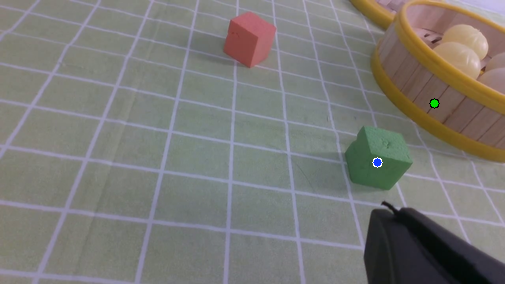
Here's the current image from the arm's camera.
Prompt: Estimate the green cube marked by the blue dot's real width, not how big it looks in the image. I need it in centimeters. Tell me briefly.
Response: Around 5.3 centimeters, I'd say.

